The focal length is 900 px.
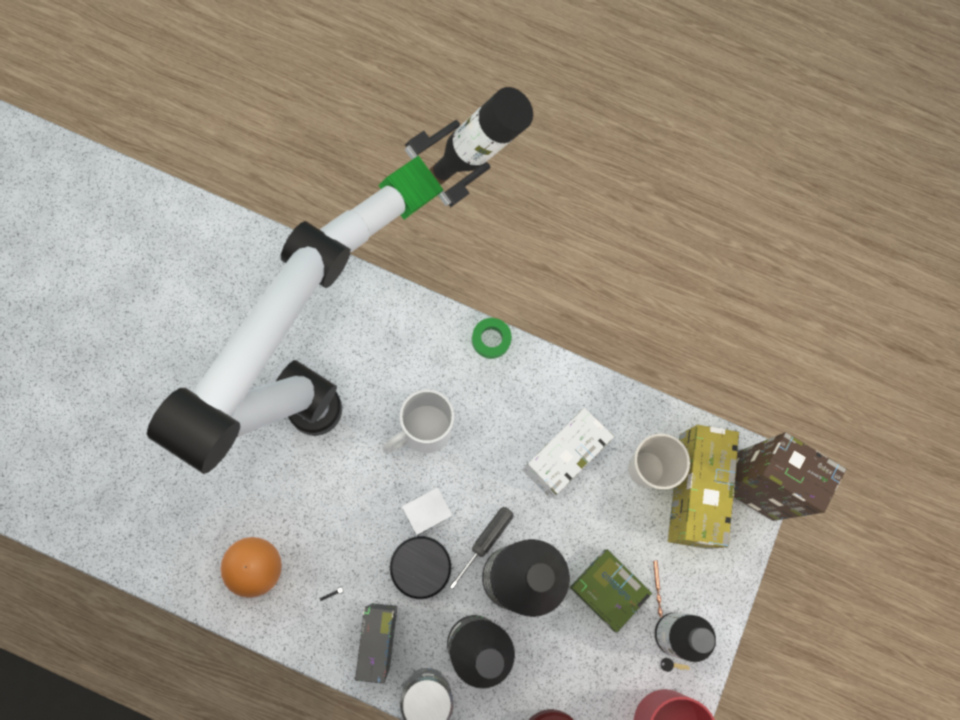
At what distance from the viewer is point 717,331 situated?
2121mm

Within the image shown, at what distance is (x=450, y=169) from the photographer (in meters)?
1.29

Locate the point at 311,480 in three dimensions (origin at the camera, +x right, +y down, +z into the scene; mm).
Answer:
(-240, 172, 1282)

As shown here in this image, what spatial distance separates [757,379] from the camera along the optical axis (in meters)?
2.10

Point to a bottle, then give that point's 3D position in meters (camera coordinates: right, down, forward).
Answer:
[485,133], at (0.007, -0.295, 1.171)

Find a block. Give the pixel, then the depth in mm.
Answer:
(427, 511), 1250 mm

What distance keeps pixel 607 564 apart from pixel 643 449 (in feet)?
0.56

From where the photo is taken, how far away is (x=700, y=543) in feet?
4.01

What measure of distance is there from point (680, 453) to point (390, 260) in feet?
3.48

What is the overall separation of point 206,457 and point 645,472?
0.69 m

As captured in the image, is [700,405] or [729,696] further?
[700,405]

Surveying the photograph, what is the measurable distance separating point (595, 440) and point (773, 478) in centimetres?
24.0

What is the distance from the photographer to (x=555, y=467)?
48.57 inches

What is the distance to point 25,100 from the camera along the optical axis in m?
2.15

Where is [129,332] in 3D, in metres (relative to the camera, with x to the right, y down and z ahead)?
(-0.514, -0.040, 1.316)

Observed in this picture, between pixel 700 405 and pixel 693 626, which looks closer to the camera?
pixel 693 626

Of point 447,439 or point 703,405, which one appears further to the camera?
point 703,405

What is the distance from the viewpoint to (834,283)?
2.17m

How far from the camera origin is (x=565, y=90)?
88.43 inches
